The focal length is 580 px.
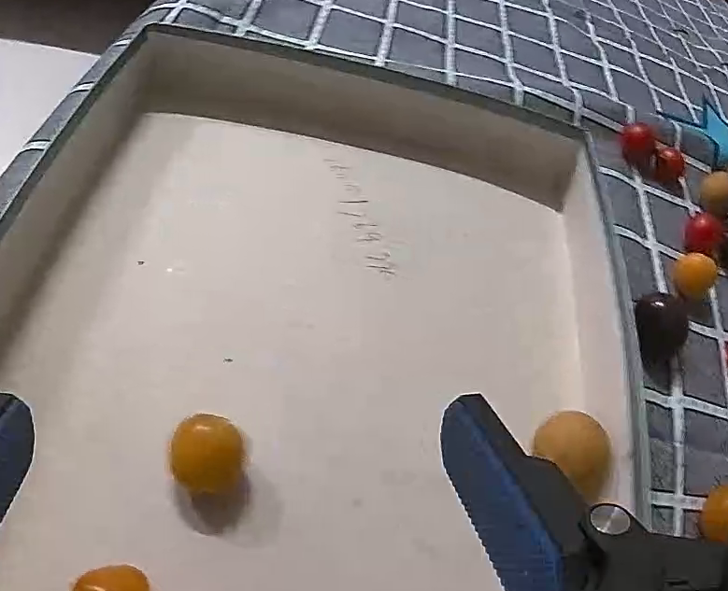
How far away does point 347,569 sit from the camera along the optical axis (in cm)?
15.4

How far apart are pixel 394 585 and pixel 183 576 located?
0.06m

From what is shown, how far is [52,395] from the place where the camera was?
0.517 feet

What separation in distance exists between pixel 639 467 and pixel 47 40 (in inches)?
52.01

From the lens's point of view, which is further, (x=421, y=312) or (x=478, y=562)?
(x=421, y=312)

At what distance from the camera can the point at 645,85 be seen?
365 millimetres

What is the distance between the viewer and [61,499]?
5.56 inches

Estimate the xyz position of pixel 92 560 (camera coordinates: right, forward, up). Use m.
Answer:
(-0.071, 0.135, -0.076)

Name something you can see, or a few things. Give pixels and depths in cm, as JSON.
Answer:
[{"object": "white tray", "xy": [325, 202], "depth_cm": 22.7}]

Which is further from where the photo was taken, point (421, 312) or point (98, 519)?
point (421, 312)

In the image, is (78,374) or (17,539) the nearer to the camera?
(17,539)

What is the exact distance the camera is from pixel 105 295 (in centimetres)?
18.1

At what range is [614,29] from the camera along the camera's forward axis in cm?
40.8

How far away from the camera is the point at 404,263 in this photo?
8.62 inches

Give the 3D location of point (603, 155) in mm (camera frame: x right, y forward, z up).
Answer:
(138, 299, 74)

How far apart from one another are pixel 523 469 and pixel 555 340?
133 millimetres

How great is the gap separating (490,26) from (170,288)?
0.29 m

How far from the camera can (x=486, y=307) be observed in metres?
0.22
